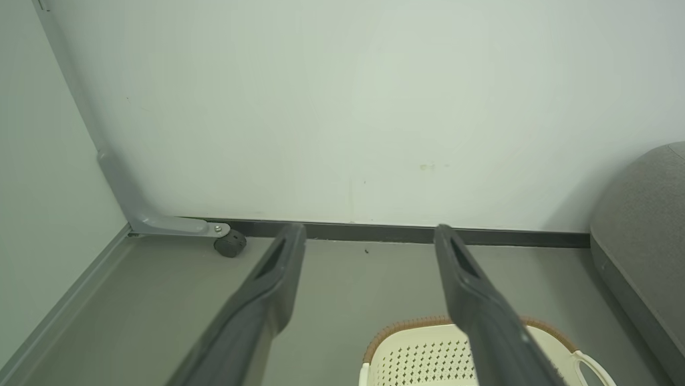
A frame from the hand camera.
What depth would a depth sensor at the camera report for the surface at (391, 273)?
[A] 39.8 cm [B] 67.7 cm
B
I want the one farther from the camera, the surface at (323, 245) or the surface at (238, 125).
[A] the surface at (323, 245) [B] the surface at (238, 125)
A
Using depth, how far is the surface at (238, 125) from the surface at (381, 265)?
[A] 23.1 cm [B] 40.1 cm [C] 69.6 cm
B
